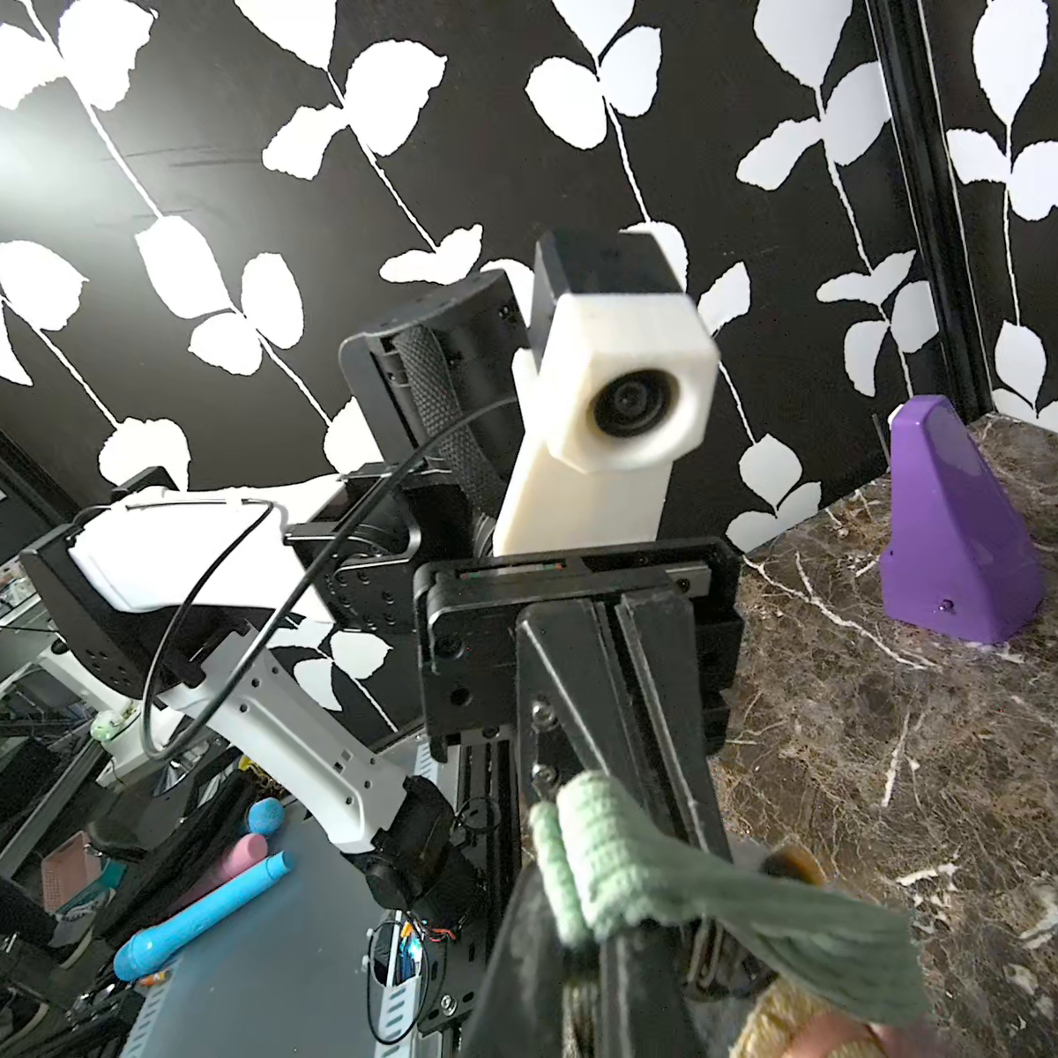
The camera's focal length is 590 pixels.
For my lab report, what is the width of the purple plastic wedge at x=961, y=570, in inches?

4.2 in.

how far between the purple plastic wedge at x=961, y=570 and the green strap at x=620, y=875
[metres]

0.516 m.

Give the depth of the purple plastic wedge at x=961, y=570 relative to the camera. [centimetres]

49.0 cm.

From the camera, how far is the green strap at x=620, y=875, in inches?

3.2 in.

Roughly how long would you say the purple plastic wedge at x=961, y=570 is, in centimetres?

16.2 cm.

